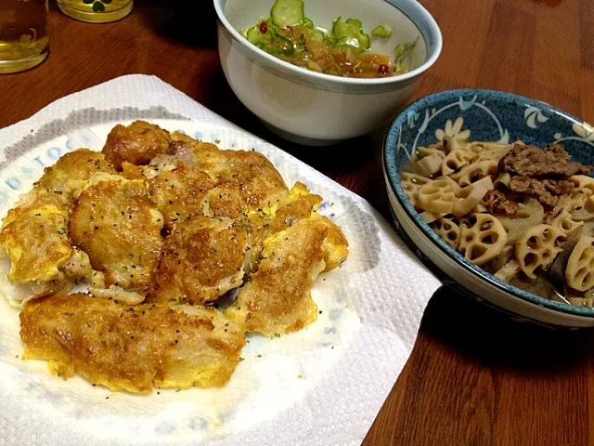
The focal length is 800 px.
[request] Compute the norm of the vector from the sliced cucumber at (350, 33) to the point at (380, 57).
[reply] Around 0.027 m.
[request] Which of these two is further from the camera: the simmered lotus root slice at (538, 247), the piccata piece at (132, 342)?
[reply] The simmered lotus root slice.
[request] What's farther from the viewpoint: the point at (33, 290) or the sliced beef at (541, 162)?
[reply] The sliced beef at (541, 162).
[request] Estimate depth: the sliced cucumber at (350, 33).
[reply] Around 0.539 m.
